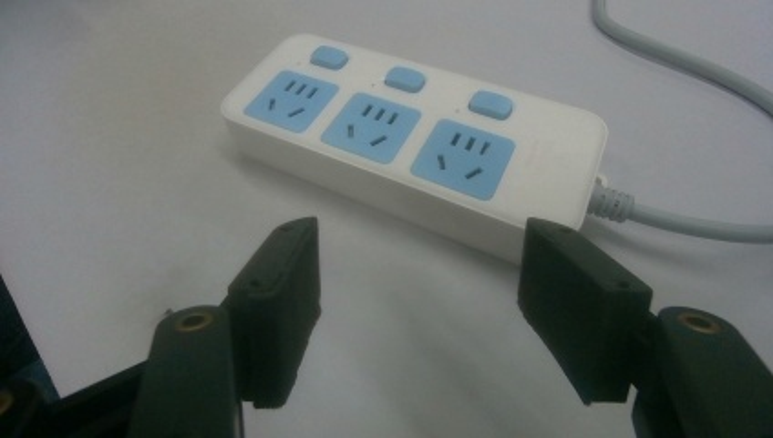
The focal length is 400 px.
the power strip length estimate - 16.4 cm.
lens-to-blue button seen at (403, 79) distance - 18.5 cm.
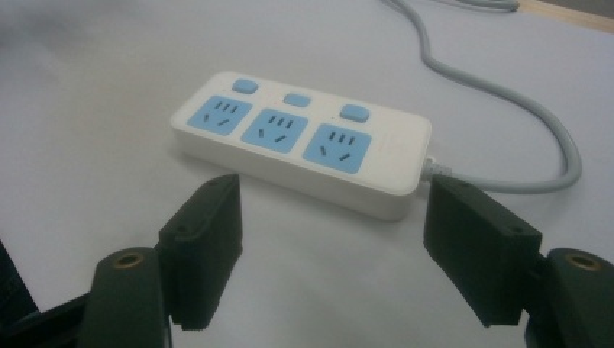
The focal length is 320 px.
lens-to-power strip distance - 19.2 cm.
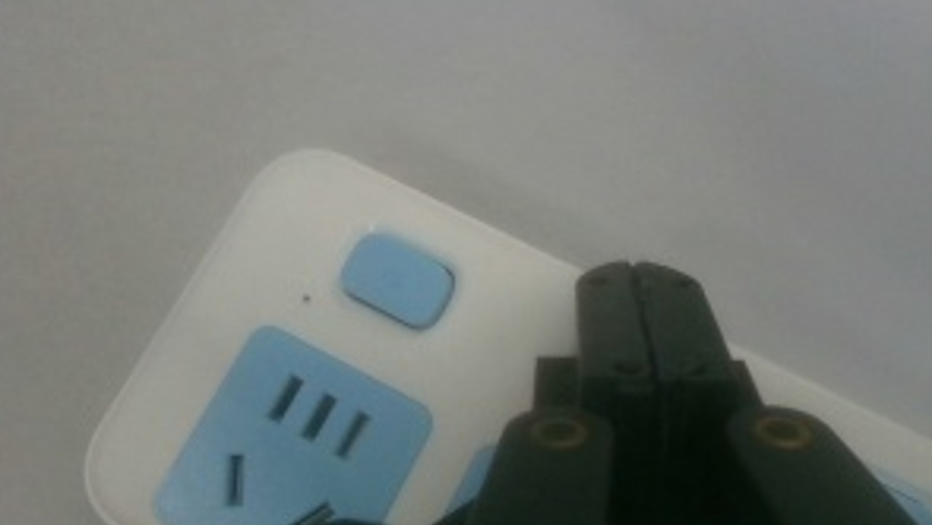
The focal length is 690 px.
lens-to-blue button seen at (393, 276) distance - 11.3 cm.
